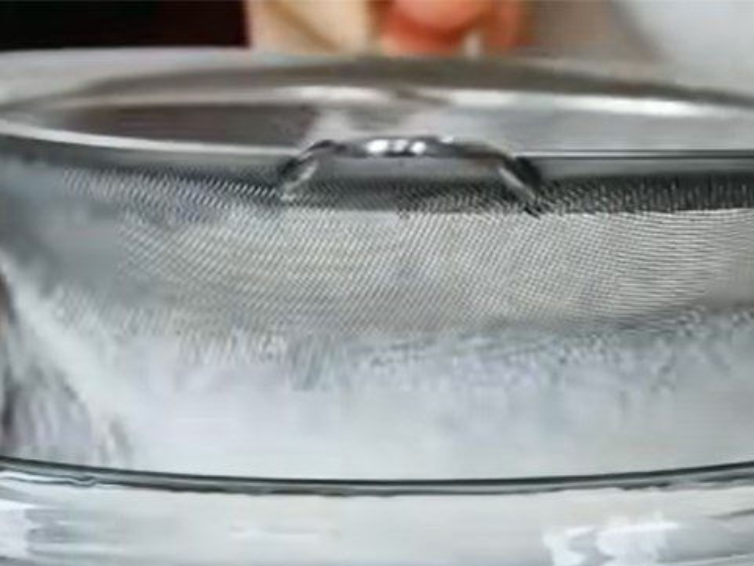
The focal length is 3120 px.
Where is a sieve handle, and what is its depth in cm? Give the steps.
Location: (413, 151)
Endpoints: (293, 157), (535, 170)
Size in pixels = √((535 − 293)² + (170 − 157)²) = 242 px
Actual size ≈ 4.4 cm
Distance from the camera = focal length × actual size / size in pixels = 3120 × 4.4 / 242 = 56.7 cm
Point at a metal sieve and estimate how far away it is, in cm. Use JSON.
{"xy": [400, 192], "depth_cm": 56.8}
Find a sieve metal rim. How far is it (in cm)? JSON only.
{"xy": [264, 159], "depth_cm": 56.8}
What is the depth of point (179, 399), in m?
0.60
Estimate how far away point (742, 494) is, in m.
0.44
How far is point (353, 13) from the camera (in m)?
0.68
